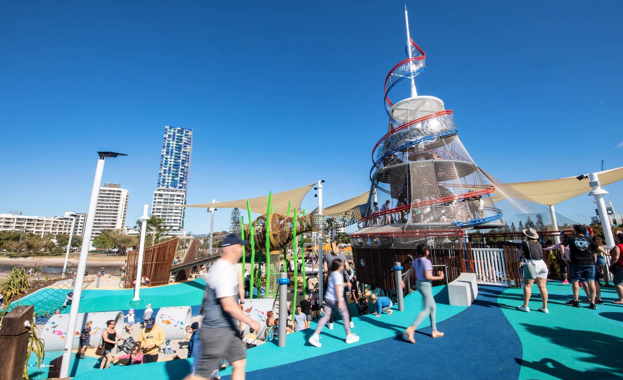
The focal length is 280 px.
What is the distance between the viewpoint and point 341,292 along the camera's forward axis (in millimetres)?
3965

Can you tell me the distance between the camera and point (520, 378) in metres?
3.06

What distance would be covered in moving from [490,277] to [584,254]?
3403 mm

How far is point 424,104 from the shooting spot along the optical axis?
1552cm

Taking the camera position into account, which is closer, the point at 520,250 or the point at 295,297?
the point at 520,250

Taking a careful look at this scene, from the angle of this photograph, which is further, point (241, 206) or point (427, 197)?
point (241, 206)

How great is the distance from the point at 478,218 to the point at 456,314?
729 centimetres

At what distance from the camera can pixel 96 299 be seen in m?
12.9

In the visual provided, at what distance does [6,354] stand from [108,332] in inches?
182

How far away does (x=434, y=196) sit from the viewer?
12.0m

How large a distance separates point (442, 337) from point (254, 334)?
16.4 ft

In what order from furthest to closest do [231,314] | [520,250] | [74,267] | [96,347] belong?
1. [74,267]
2. [96,347]
3. [520,250]
4. [231,314]

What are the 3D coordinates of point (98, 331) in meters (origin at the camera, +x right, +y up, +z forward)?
(-5.98, -3.98, 7.82)

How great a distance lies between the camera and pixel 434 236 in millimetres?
9461

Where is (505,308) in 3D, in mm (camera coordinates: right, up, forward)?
(3955, -2424, 5691)

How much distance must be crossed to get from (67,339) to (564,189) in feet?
70.7

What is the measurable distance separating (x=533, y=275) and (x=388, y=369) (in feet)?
12.2

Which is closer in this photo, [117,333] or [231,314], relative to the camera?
[231,314]

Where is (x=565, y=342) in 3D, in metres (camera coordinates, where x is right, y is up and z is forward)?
(3.58, -2.15, 3.92)

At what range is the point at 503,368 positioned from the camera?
3293 mm

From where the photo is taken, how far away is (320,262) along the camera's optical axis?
928 cm

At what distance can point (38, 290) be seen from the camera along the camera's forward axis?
13.3 metres

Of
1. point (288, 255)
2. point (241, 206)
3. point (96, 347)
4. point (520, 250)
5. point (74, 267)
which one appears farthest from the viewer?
point (288, 255)
